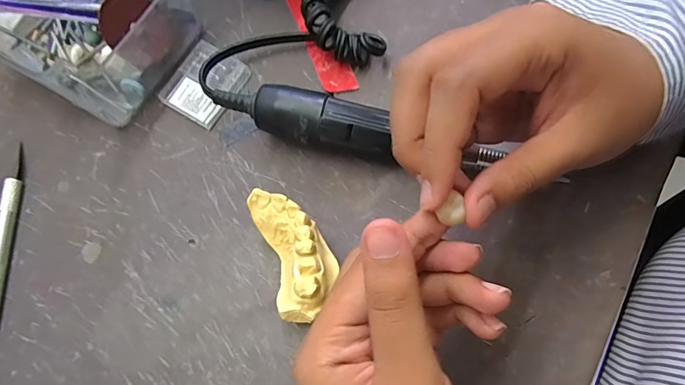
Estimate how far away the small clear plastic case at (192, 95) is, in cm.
24.9
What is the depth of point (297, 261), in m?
0.207
